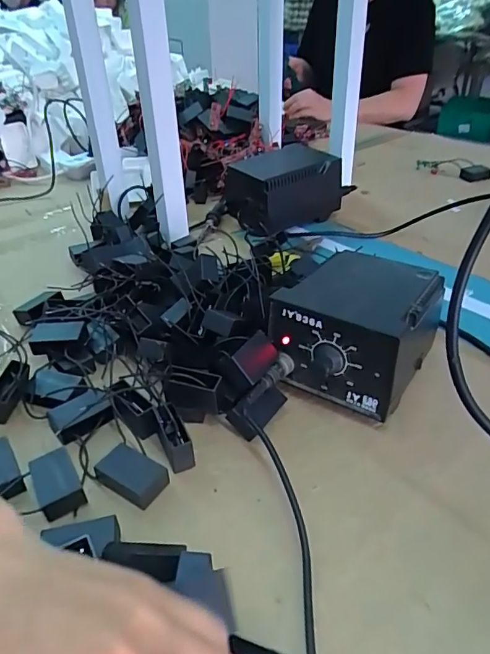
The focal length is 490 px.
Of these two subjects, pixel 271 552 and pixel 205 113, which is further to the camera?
pixel 205 113

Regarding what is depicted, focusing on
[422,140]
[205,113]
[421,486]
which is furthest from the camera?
[422,140]

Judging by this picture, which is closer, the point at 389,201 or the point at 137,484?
the point at 137,484

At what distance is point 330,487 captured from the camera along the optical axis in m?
0.353

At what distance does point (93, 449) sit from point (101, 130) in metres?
0.953

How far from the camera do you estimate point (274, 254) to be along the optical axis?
62.6cm

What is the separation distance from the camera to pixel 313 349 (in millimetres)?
401

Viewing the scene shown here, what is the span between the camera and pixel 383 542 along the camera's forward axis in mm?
319

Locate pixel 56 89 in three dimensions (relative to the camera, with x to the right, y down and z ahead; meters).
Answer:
(-0.430, -0.541, 1.112)

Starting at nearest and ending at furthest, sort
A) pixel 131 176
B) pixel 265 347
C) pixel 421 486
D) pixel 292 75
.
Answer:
1. pixel 421 486
2. pixel 265 347
3. pixel 131 176
4. pixel 292 75

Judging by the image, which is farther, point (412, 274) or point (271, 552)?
point (412, 274)

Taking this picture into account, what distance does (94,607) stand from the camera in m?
0.177

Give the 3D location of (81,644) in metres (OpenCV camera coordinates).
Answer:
(-0.054, 0.106, 0.163)

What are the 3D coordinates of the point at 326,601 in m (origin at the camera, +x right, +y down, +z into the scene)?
(0.049, 0.164, 0.291)

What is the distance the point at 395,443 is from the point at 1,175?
0.890 m

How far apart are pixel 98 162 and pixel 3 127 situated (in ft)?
0.682

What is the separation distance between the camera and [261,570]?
0.308 meters

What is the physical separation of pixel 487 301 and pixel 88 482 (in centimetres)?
46.1

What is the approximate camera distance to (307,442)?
39.0 cm

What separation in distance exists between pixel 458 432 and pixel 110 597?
304 mm

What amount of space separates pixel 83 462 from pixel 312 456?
0.586 ft

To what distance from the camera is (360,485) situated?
0.355 metres

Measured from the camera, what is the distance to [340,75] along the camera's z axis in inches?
29.24
